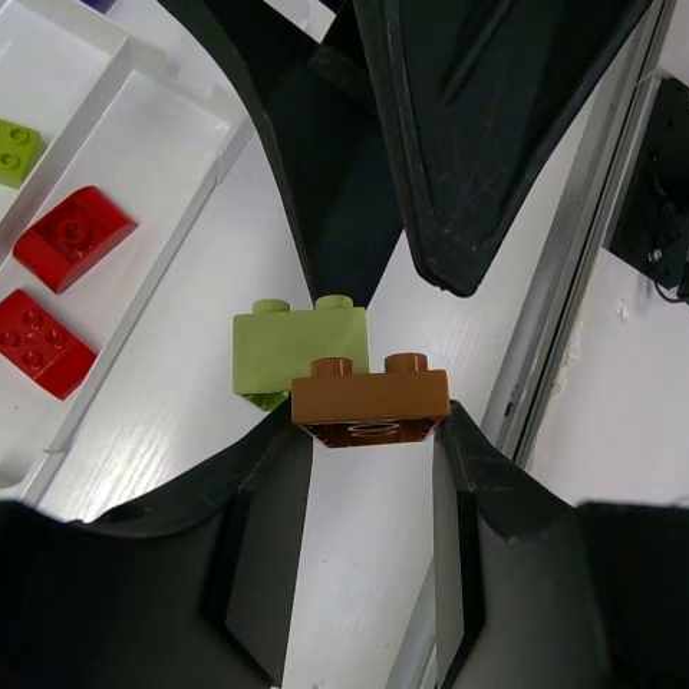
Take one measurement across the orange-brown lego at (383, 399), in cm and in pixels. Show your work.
True size ~ 3.1 cm
Edges: (293, 405), (448, 395)
Size in pixels = sqrt((448 - 293)**2 + (405 - 395)**2) = 155 px
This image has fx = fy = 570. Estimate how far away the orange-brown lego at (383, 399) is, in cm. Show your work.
Depth = focal length * true size / size in pixels = 570 * 3.1 / 155 = 11.4 cm
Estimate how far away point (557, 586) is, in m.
0.041
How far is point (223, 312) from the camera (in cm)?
36.5
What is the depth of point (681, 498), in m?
0.460
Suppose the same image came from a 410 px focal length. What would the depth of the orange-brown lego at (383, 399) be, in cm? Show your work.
Depth = focal length * true size / size in pixels = 410 * 3.1 / 155 = 8.2 cm
